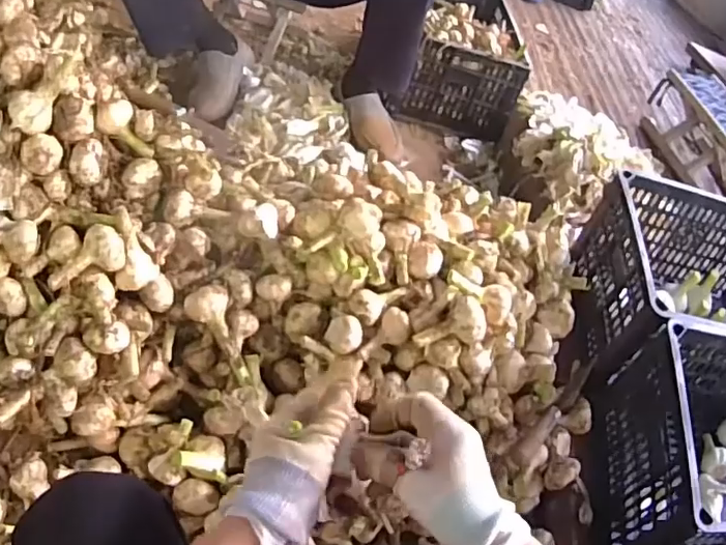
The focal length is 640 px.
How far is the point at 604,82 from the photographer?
62.42 inches

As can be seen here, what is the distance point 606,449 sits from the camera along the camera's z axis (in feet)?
2.837

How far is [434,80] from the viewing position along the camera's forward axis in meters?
1.346

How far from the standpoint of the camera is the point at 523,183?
1.301 metres

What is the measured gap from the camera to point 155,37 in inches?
48.18

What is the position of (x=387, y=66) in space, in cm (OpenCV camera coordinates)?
(5.9, -40.2, 122.9)

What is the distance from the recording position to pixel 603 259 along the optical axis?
0.994 metres

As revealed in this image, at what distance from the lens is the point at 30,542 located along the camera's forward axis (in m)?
0.387

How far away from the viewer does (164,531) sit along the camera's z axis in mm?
434

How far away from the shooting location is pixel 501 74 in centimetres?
131.0
